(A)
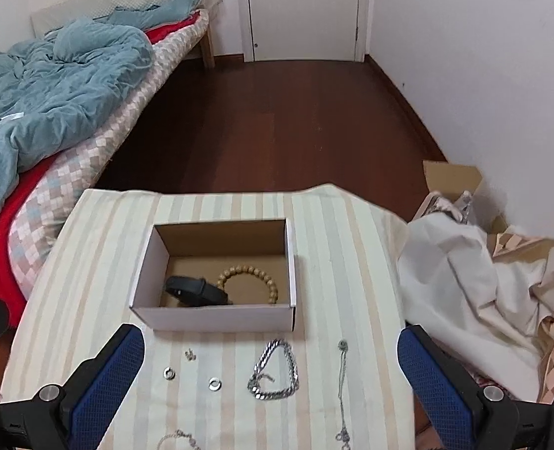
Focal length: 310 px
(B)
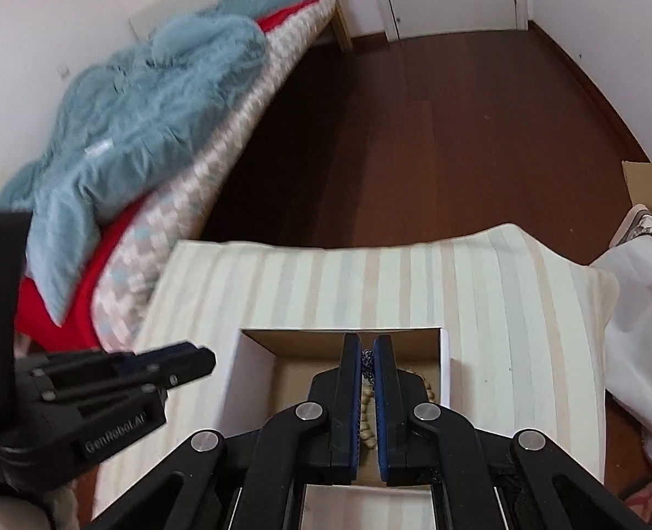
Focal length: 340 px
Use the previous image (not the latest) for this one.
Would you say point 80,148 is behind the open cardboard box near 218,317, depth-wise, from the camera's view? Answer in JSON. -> {"value": true}
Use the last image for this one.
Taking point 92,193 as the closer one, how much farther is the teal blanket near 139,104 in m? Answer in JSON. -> {"value_m": 0.429}
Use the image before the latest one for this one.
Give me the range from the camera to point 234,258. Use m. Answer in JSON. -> {"value_m": 0.421}
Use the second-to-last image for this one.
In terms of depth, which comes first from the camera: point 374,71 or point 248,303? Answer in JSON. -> {"value": "point 248,303"}
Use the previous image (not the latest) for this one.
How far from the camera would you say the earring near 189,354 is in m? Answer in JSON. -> {"value_m": 0.330}
